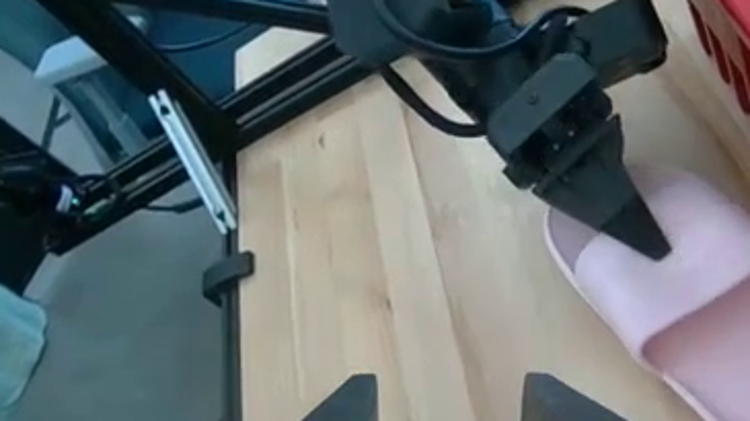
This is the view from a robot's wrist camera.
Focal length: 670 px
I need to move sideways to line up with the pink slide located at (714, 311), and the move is 173 mm to the right.
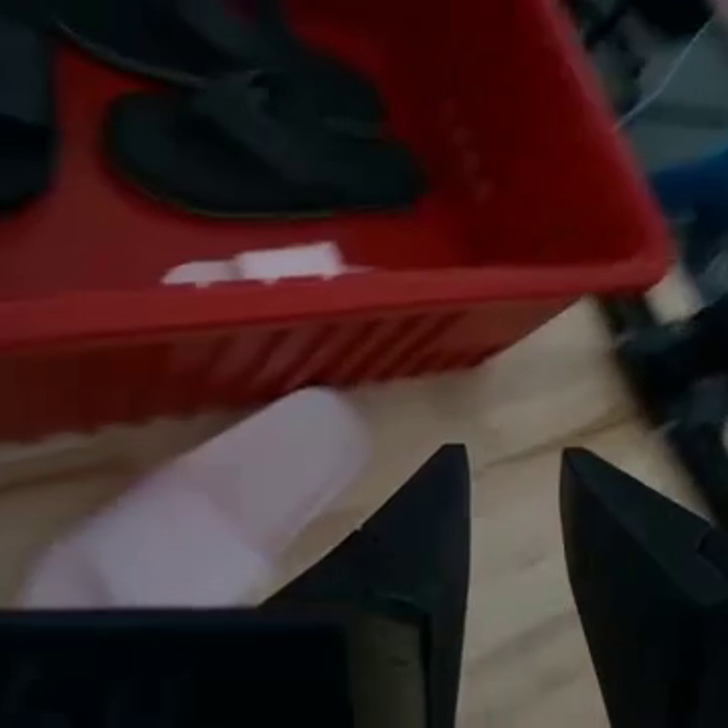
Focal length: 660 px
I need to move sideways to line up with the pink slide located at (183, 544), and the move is 165 mm to the left.
